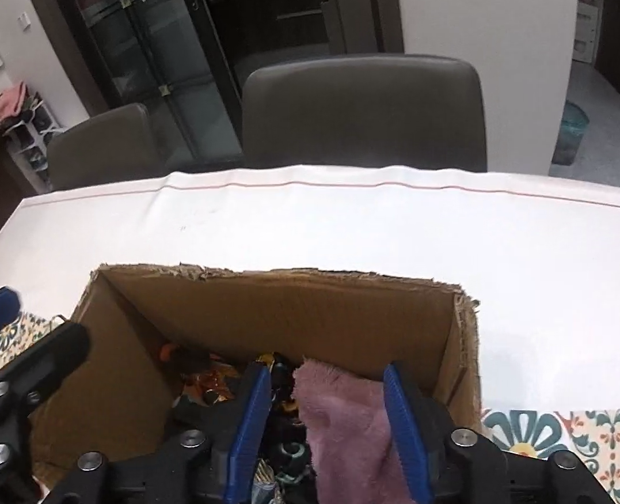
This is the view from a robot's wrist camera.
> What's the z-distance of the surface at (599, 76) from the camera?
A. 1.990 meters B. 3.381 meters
A
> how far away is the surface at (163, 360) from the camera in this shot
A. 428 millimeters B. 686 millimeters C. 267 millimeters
C
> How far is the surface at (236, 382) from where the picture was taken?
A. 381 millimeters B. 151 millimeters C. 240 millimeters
C
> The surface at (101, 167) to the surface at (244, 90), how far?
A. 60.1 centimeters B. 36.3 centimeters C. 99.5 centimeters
B
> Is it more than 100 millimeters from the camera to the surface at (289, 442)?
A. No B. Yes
B
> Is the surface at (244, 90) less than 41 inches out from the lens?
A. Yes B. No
A
